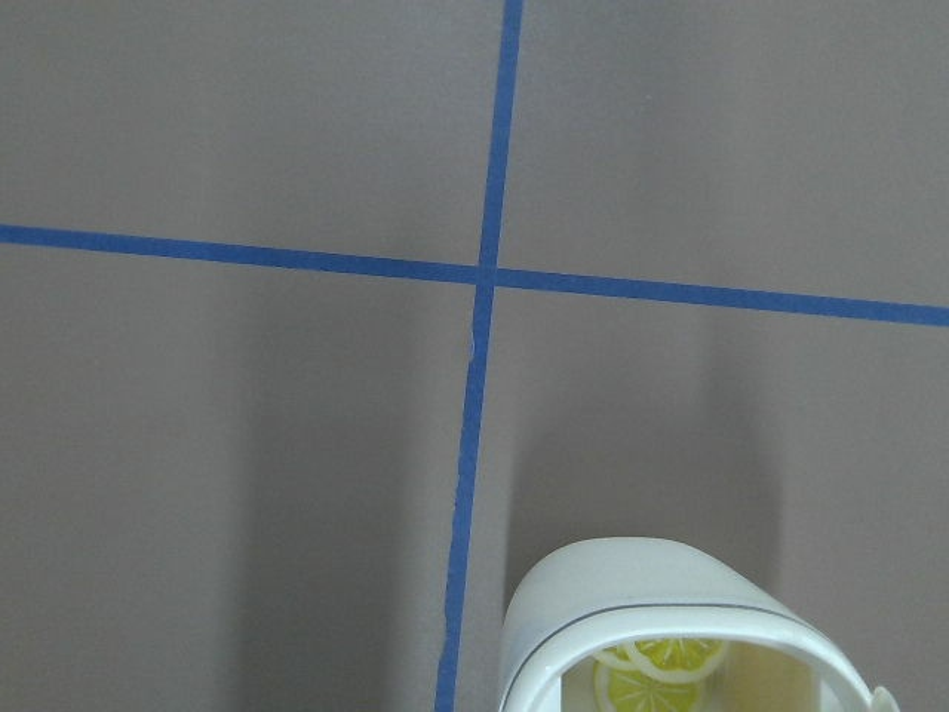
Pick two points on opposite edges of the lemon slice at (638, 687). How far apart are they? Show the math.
Real span ≈ 5.6 cm
Edge pixels: (593, 687), (702, 687)
Apparent span = 702 − 593 = 109 px
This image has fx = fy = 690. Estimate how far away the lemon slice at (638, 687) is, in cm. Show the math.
Depth = focal length × real span / apparent span = 690 × 5.6 / 109 = 35.4 cm
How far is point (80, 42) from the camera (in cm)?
38.0
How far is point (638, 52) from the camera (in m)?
0.371
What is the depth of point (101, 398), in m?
0.376
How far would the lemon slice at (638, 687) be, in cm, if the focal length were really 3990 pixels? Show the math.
Depth = focal length × real span / apparent span = 3990 × 5.6 / 109 = 205.0 cm
